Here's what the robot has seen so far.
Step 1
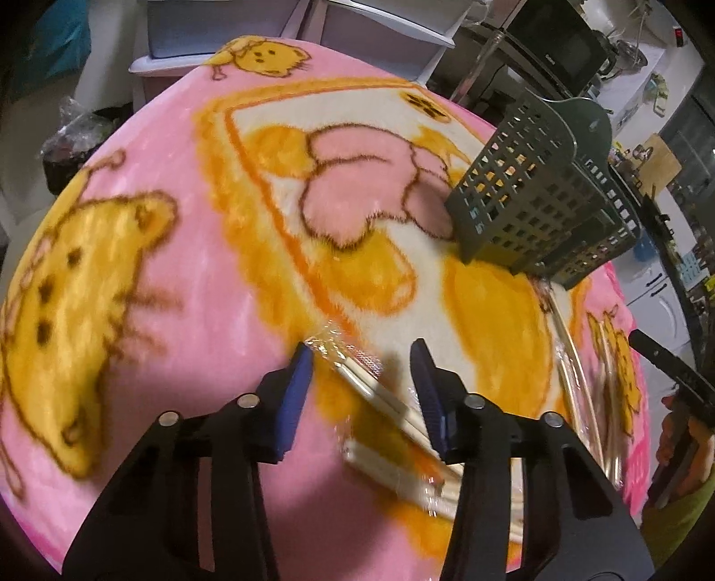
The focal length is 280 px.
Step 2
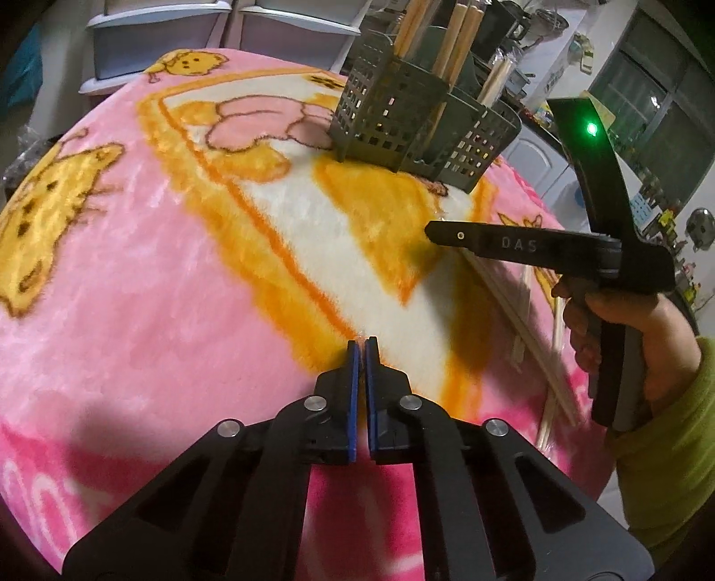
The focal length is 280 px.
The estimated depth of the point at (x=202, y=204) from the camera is 141 mm.
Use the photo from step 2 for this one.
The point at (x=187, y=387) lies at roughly 88 mm from the camera.
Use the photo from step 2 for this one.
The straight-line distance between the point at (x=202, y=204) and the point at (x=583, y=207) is 1689 mm.
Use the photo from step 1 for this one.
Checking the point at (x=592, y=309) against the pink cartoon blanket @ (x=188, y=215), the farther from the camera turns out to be the point at (x=592, y=309).
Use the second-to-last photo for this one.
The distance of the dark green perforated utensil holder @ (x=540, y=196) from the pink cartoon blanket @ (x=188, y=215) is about 206 mm.
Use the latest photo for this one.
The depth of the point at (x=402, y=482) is 95 mm.
